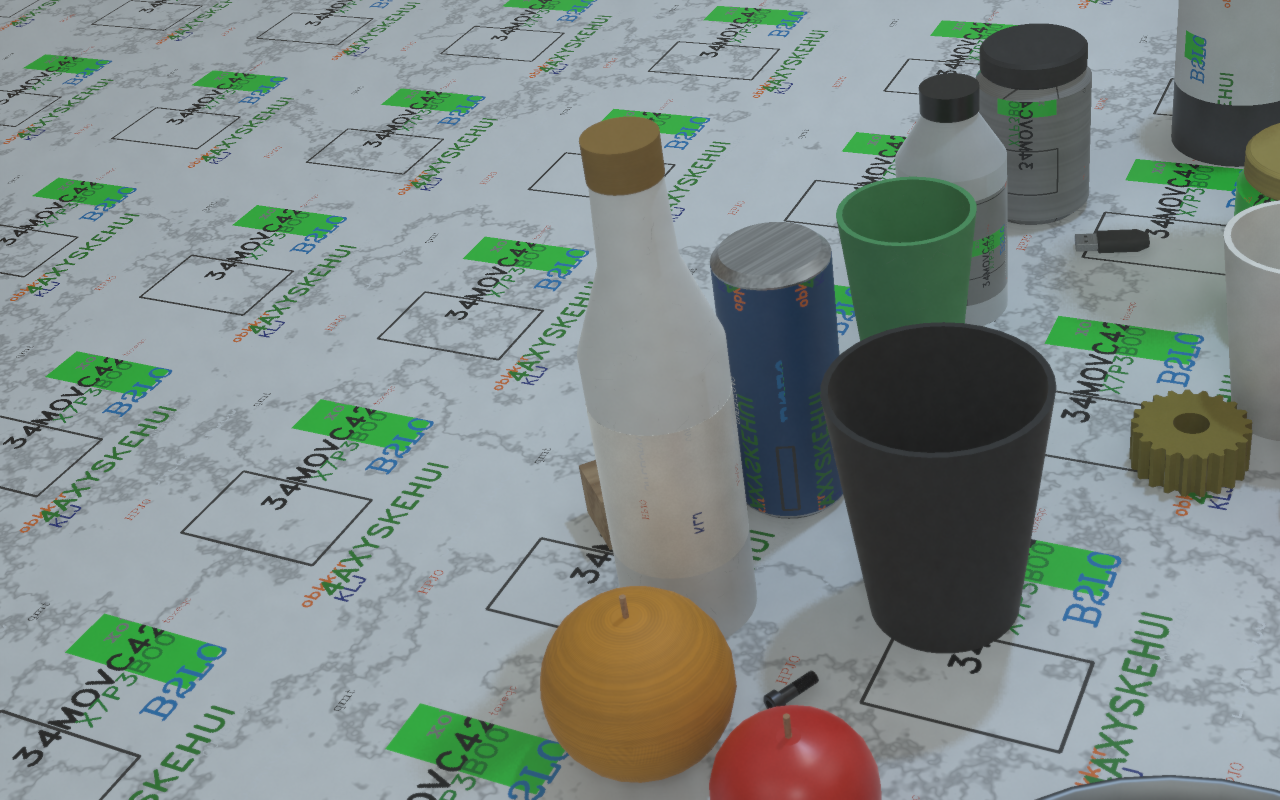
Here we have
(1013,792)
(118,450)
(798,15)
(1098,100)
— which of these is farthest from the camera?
(798,15)

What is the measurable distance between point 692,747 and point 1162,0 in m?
0.79

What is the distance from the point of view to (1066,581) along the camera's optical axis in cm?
72.5

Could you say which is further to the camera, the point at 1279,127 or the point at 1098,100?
the point at 1098,100

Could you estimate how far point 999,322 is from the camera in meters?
0.89

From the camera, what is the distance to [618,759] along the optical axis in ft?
2.06

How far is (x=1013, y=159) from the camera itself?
0.94 meters

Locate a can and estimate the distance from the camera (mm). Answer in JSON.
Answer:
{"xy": [780, 362], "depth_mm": 727}

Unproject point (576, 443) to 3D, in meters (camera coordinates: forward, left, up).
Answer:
(0.854, 0.032, -0.022)

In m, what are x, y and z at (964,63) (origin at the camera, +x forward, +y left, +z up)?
(1.155, -0.224, 0.233)

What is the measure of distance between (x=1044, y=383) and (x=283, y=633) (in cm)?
35.8

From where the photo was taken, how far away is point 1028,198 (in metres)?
0.95

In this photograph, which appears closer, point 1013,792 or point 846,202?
point 1013,792

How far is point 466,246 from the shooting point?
3.402 ft

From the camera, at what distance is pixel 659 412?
0.65 m

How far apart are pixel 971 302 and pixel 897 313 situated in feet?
0.29

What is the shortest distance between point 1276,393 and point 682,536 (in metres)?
0.29

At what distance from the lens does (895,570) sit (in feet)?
2.21

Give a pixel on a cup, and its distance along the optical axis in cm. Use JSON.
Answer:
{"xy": [907, 268], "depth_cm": 79.1}
